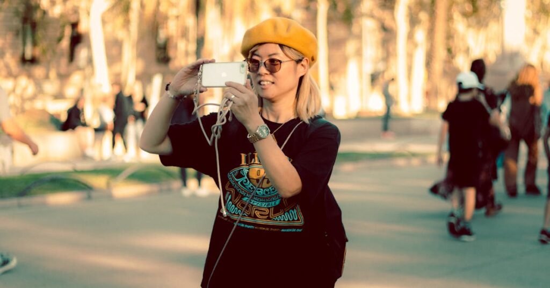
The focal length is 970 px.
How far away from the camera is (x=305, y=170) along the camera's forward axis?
345 cm

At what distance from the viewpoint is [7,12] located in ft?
139

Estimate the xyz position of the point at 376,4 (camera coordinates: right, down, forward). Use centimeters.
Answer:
(497, -679, 4738)

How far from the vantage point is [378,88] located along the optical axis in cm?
5394

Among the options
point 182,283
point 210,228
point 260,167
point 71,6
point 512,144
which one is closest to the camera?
point 260,167

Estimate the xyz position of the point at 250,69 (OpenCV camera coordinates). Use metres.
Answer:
(-0.09, -0.28, 3.65)

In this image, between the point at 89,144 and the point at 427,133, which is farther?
the point at 427,133

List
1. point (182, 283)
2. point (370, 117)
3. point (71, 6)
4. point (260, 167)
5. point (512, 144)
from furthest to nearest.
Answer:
point (71, 6)
point (370, 117)
point (512, 144)
point (182, 283)
point (260, 167)

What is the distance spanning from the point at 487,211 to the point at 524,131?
2517mm

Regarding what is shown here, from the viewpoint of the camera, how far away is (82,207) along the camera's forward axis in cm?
1298

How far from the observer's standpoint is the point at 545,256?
8.88 metres

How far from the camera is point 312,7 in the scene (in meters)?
50.3

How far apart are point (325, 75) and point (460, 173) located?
27681 mm

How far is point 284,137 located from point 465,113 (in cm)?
679

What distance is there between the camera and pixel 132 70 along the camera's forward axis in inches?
1646

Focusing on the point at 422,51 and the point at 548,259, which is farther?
the point at 422,51

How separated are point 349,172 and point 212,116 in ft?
49.7

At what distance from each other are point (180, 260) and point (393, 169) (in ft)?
36.5

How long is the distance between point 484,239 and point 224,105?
7.04 meters

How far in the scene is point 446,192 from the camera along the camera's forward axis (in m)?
10.7

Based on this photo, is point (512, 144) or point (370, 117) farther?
point (370, 117)

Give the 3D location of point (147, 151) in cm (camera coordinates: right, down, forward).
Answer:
(-49, 3, 374)

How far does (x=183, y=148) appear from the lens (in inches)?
146
